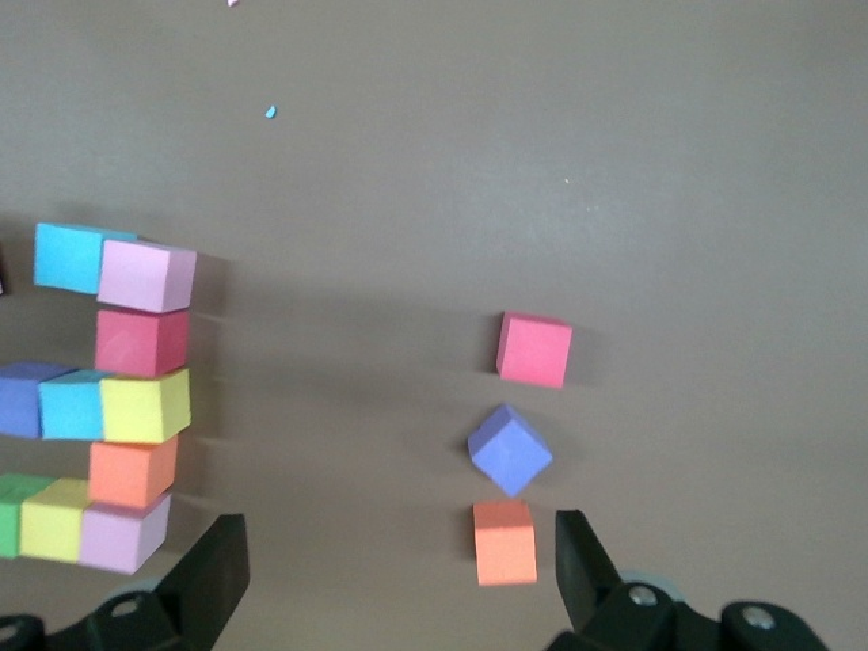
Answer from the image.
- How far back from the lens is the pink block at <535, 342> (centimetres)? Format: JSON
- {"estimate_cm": 49.5}
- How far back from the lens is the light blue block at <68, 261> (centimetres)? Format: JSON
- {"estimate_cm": 49.1}
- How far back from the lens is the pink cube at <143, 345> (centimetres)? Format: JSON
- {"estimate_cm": 49.8}
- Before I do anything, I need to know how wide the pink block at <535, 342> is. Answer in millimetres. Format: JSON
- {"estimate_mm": 64}
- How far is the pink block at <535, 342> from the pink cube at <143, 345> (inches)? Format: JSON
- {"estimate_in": 14.7}
